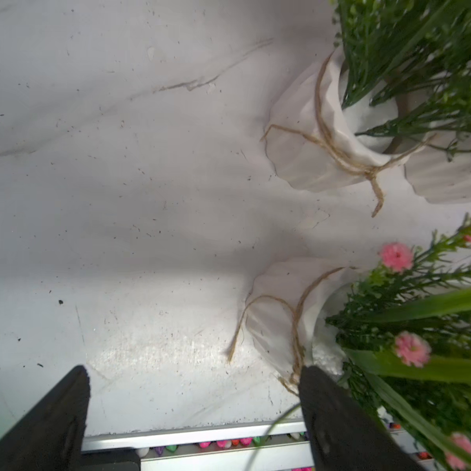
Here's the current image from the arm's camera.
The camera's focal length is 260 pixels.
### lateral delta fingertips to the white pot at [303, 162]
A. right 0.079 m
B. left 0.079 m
A

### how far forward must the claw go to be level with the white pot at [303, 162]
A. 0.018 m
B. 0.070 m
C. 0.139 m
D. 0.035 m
C

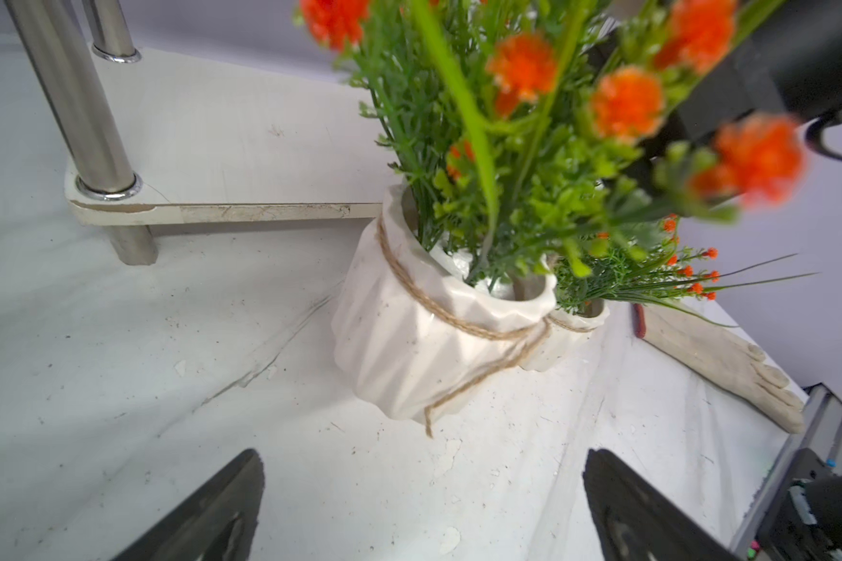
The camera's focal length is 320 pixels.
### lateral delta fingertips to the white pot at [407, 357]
left 0.010 m

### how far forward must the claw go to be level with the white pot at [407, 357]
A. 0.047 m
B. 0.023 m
A

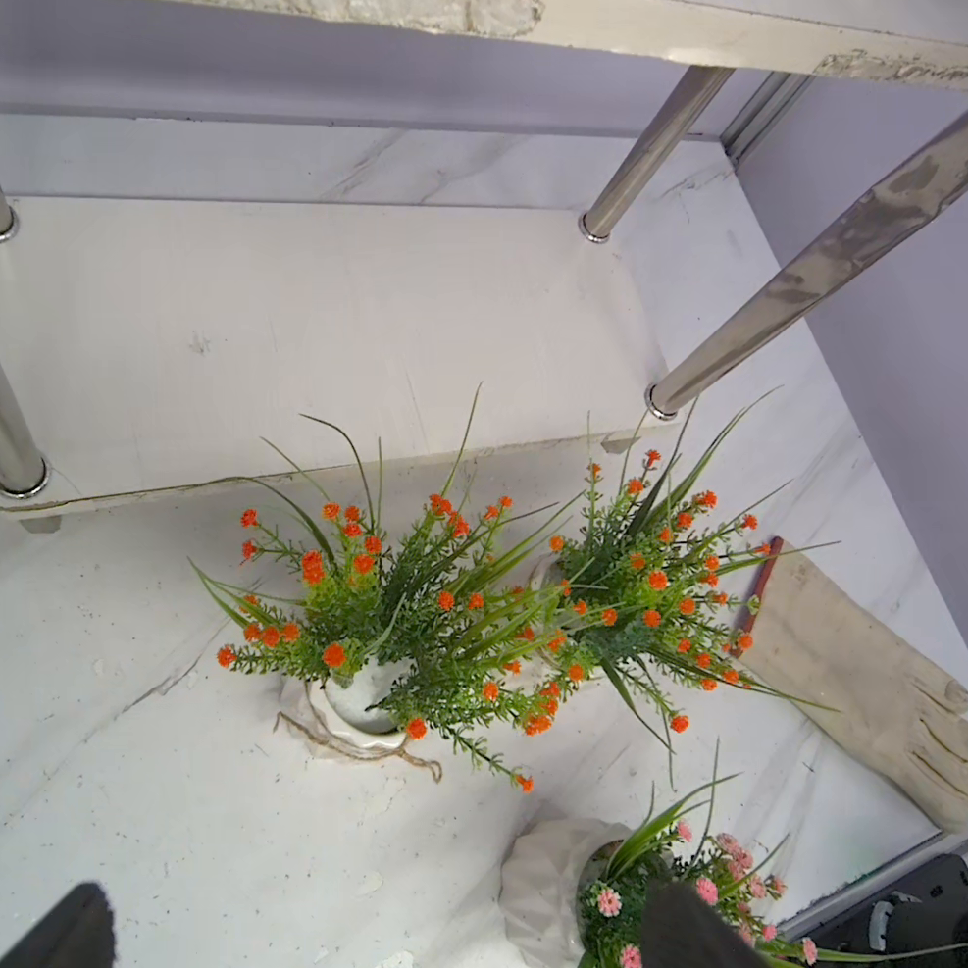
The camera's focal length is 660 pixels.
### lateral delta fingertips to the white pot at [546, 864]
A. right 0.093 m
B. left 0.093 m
A

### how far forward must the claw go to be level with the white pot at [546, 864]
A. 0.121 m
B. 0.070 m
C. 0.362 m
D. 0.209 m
D

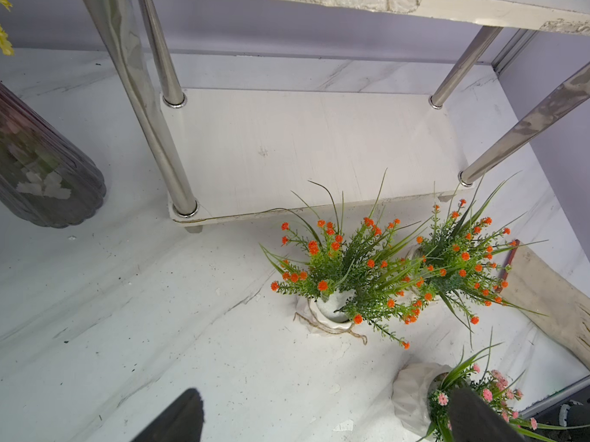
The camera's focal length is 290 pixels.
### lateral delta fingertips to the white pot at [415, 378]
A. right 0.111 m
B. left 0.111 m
A

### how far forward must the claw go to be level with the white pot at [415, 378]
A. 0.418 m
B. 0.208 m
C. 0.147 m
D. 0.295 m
B

